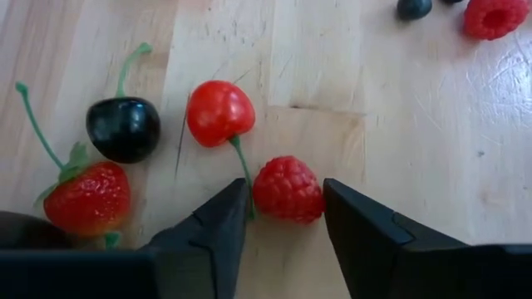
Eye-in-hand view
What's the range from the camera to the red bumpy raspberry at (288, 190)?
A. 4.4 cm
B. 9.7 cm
B.
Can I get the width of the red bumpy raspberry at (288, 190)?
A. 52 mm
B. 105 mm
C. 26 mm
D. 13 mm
C.
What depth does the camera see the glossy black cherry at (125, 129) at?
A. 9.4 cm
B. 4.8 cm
A.
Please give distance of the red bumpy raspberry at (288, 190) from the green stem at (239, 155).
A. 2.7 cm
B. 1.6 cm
A.
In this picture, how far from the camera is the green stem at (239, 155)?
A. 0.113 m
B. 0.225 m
A.
